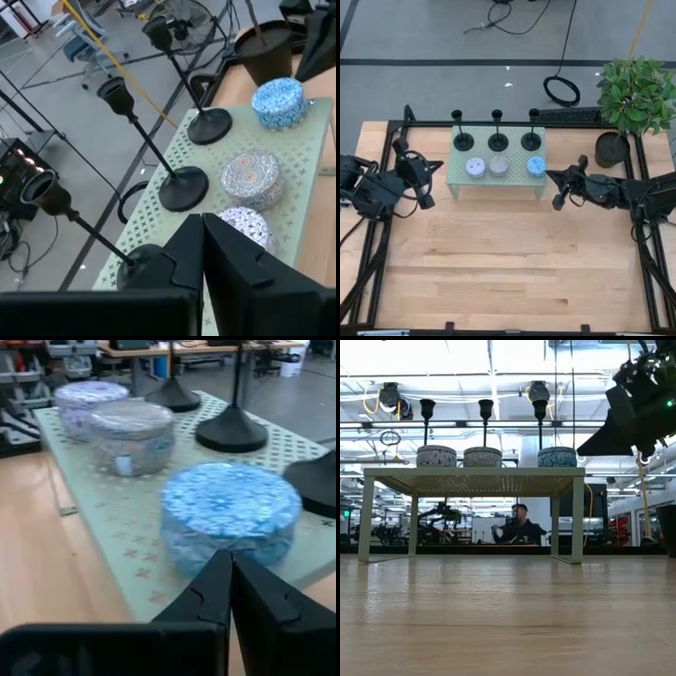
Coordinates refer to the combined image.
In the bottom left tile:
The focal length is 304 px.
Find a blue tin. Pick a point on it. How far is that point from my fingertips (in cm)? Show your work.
Where the fingertips would meet: pixel (227, 562), depth ~ 10.9 cm
Blue tin: pixel (231, 515), depth ~ 11.7 cm
Ahead = object depth - fingertip depth = 11.7 - 10.9 = 0.8 cm
Right of the fingertips ~ 0.2 cm
Down from the fingertips ~ -1.6 cm
Total distance = sqrt(ahead**2 + right**2 + down**2) = sqrt(0.8**2 + 0.2**2 + (-1.6)**2) = 1.8 cm
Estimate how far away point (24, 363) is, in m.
1.826
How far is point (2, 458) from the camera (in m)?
0.522
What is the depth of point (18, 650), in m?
0.036
